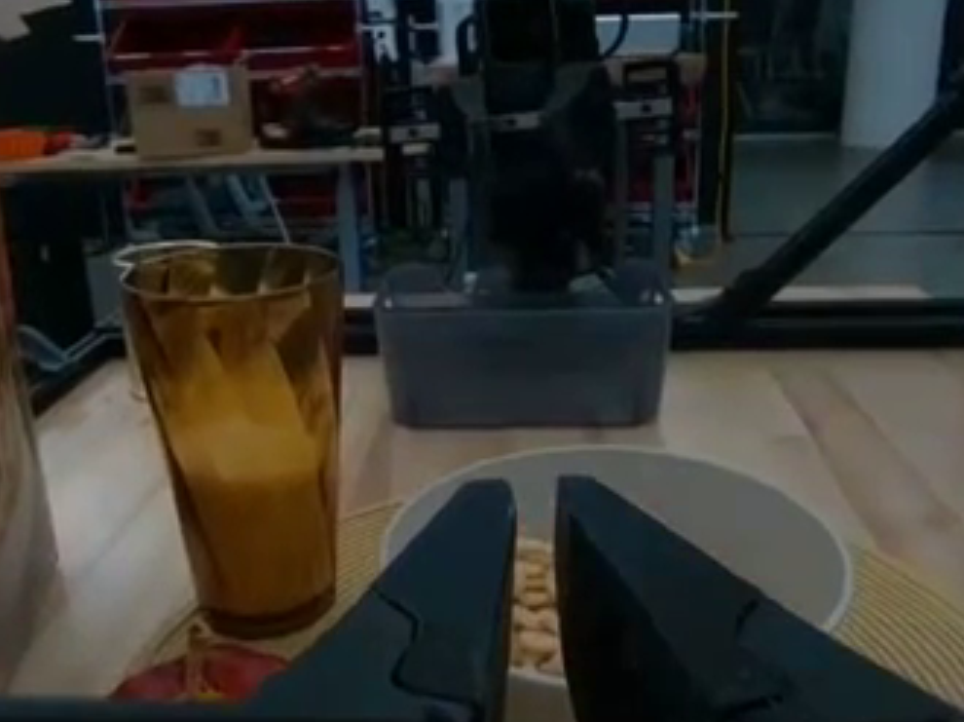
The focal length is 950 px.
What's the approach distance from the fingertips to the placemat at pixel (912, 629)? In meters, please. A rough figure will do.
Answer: 0.24
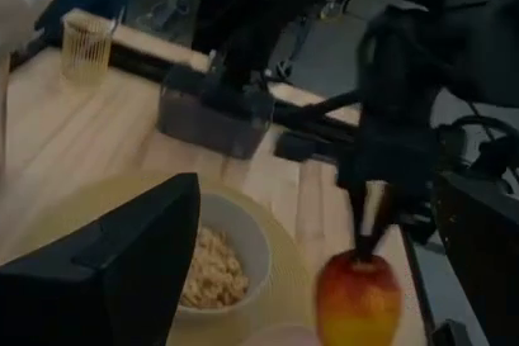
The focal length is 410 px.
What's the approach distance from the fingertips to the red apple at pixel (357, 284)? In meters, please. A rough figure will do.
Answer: 0.17
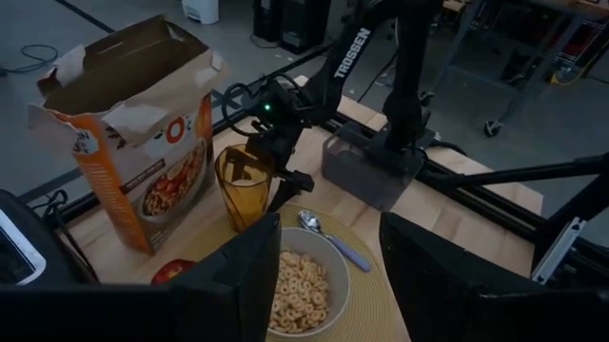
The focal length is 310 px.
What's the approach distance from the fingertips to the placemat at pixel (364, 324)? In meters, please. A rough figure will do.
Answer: 0.28
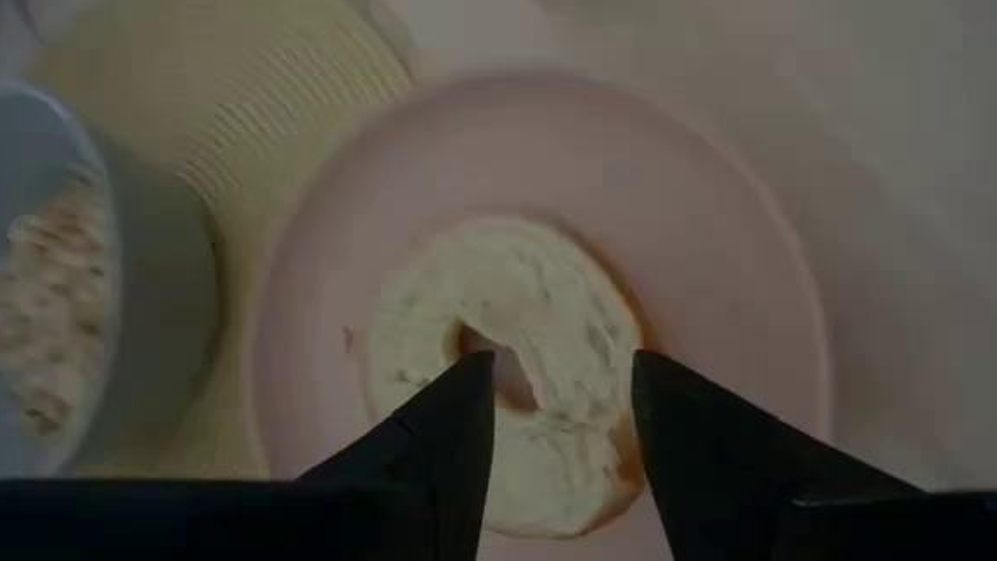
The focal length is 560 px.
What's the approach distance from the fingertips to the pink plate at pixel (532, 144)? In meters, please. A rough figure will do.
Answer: 0.11
